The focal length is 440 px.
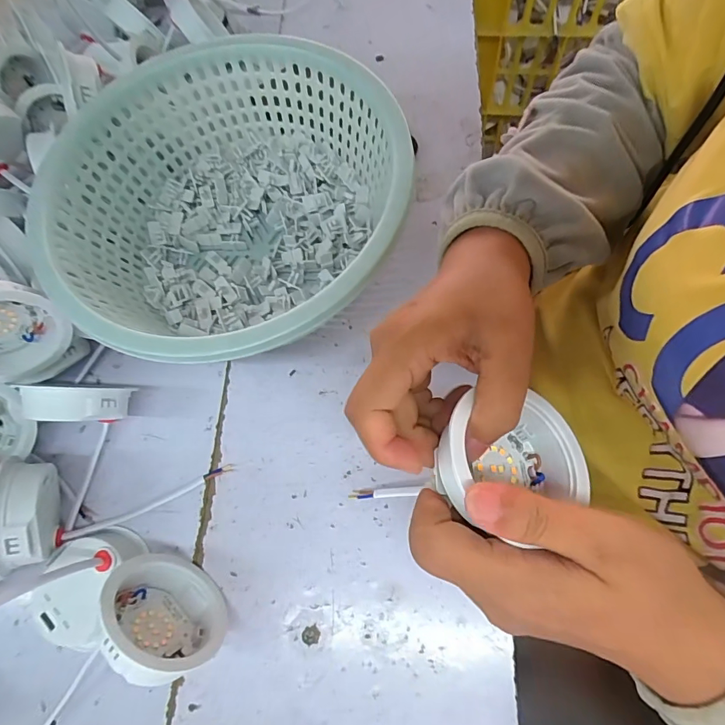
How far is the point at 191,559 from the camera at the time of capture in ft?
0.952

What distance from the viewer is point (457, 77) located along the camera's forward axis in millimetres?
420

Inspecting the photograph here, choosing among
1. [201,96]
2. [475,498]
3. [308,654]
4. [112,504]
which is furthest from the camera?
[201,96]

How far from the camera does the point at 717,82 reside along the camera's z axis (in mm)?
221

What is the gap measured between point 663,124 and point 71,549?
451mm

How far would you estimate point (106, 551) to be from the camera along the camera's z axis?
0.274 metres

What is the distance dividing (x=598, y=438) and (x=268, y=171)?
325 millimetres

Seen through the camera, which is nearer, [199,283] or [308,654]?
[308,654]

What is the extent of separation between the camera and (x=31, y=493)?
26.6 cm

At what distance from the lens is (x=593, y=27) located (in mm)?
571

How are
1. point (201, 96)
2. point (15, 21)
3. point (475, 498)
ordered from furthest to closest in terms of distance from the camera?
point (15, 21)
point (201, 96)
point (475, 498)

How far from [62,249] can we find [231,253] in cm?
11.8

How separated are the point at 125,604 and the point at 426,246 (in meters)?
0.319

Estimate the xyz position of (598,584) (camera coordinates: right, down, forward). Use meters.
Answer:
(0.084, 0.079, 0.155)

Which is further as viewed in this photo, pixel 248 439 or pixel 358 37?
pixel 358 37

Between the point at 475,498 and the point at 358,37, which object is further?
the point at 358,37

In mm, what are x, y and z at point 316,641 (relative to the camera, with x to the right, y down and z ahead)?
(-28, 170, 266)

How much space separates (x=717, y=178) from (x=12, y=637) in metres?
0.467

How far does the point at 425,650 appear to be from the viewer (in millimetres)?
258

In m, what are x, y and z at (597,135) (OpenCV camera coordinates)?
(0.132, -0.127, 0.246)

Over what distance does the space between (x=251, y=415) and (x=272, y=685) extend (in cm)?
16.7

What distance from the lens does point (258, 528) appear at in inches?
11.50

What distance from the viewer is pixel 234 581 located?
28.2 centimetres
